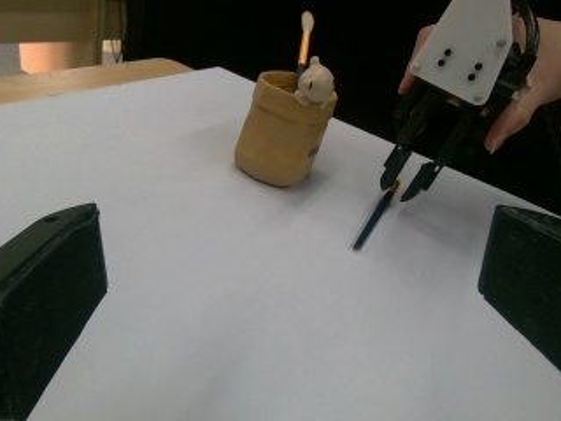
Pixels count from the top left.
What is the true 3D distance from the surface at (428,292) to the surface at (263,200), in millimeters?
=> I get 137 mm.
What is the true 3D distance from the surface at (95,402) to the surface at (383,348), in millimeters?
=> I get 150 mm.
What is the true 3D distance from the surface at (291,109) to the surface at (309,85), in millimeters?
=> I get 27 mm.
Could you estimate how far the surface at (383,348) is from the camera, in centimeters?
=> 21.9 cm, roughly.
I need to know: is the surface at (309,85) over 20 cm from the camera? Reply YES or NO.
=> YES
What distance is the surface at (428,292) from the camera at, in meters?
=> Somewhere near 0.273 m.
